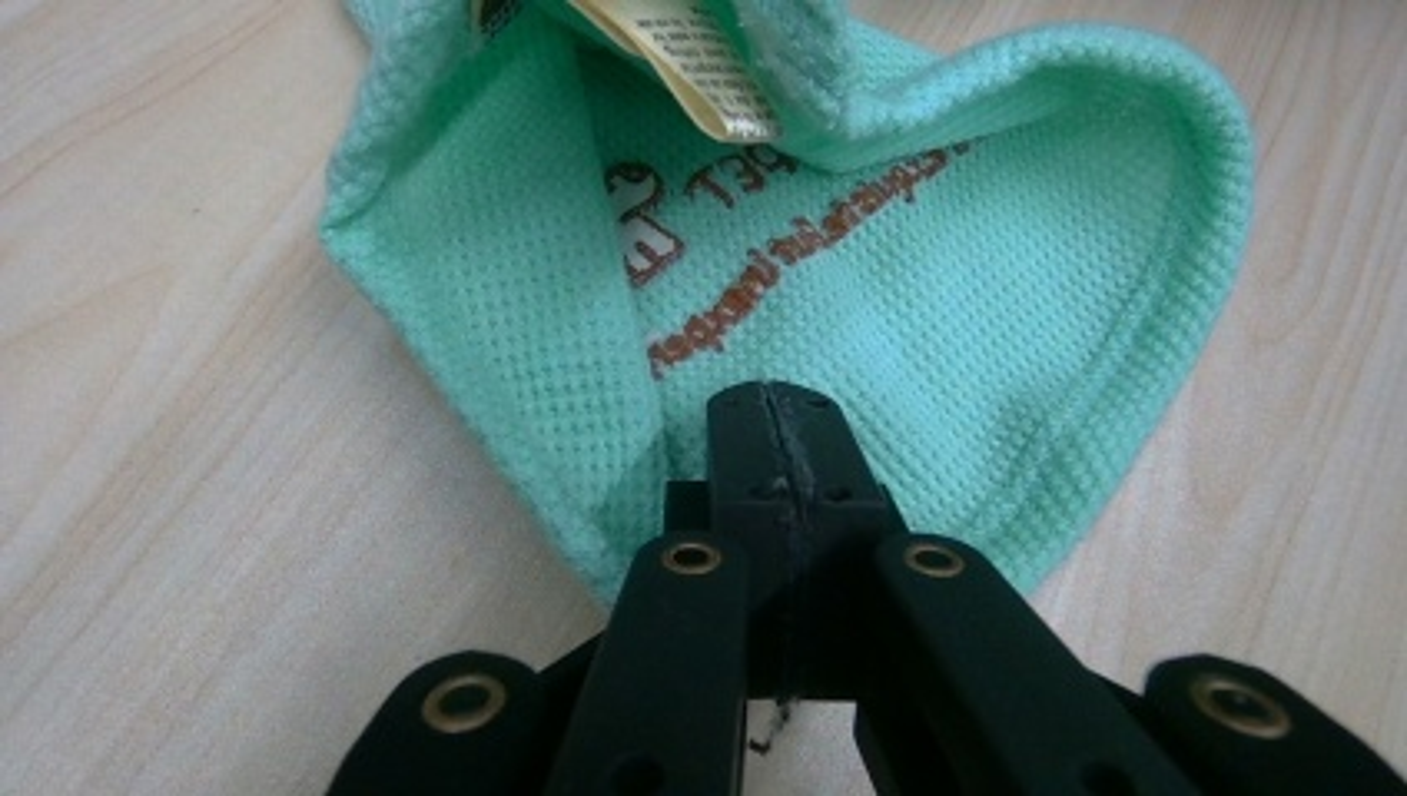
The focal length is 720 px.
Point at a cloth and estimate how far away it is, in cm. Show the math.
Location: (954, 257)
Edges: (373, 300), (1222, 300)
Size in pixels = 1222 - 373 = 849 px
True size ≈ 12.6 cm
Depth = focal length * true size / size in pixels = 720 * 12.6 / 849 = 10.7 cm
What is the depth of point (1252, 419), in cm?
13.0
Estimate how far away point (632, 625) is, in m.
0.061
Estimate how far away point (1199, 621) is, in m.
0.116
